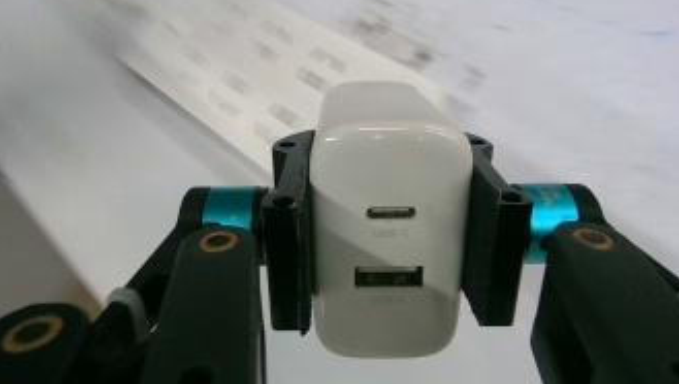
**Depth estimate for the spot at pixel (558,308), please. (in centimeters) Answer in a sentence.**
Along the camera's viewing axis, the spot at pixel (558,308) is 7.3 centimeters out.

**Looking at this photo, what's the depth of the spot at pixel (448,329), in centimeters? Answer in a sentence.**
From the look of it, the spot at pixel (448,329) is 10.1 centimeters from the camera.

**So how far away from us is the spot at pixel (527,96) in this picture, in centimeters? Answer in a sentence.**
The spot at pixel (527,96) has a depth from the camera of 23.3 centimeters.

